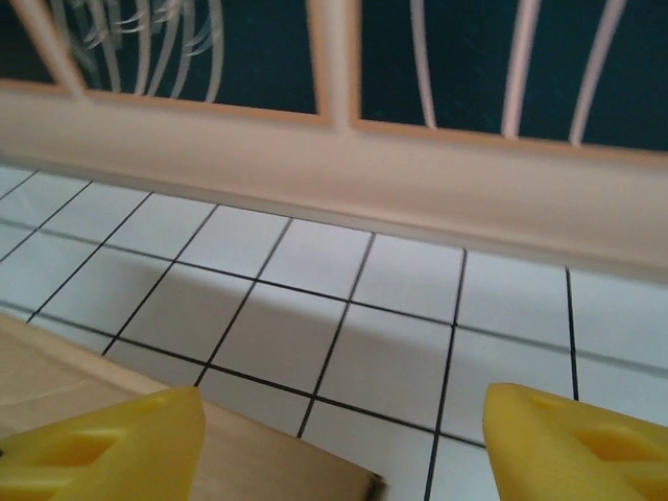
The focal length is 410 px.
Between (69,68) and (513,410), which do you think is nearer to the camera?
(513,410)

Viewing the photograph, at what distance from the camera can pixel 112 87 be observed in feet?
1.598

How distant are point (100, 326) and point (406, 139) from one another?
352 millimetres

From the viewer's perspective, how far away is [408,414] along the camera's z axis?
0.321 m

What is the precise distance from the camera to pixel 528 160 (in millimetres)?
388

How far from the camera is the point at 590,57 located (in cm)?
31.5

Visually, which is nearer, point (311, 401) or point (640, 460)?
point (640, 460)

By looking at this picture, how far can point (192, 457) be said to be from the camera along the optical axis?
89 millimetres

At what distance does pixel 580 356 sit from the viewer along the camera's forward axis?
0.345 meters

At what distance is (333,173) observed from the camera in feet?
1.543

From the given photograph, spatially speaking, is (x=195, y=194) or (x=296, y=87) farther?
(x=195, y=194)

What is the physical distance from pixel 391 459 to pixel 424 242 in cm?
22.7

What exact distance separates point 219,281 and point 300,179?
15.5cm

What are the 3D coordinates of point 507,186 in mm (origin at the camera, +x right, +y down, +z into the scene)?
(175, -69, 412)

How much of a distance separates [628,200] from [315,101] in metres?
0.315

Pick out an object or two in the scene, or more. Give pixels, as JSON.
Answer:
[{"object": "paper box", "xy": [63, 403]}]

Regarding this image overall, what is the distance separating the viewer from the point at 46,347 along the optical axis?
0.648ft

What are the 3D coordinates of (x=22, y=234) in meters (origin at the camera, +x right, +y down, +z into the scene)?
(-0.379, -0.025, 0.497)
